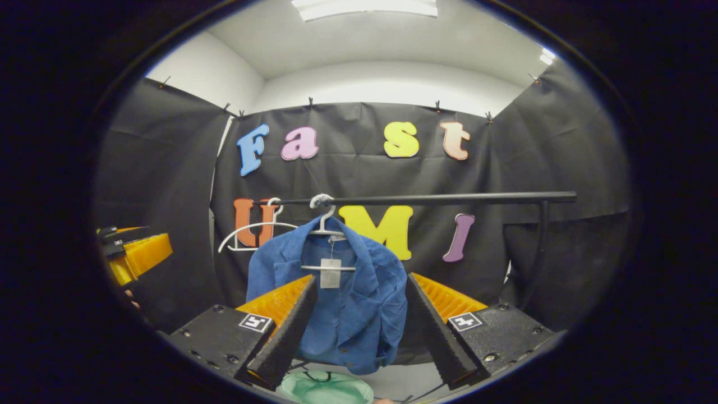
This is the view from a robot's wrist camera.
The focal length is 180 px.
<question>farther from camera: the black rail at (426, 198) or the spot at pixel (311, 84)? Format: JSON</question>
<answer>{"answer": "spot at pixel (311, 84)"}</answer>
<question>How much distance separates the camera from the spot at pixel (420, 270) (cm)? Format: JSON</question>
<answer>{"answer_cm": 79.6}</answer>
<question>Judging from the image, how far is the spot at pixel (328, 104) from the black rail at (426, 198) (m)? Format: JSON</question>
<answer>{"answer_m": 0.990}</answer>
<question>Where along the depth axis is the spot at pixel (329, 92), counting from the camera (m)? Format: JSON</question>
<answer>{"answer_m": 1.498}</answer>
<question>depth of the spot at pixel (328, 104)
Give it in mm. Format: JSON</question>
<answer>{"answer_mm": 907}</answer>
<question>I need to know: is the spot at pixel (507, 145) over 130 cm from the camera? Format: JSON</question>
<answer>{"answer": false}</answer>
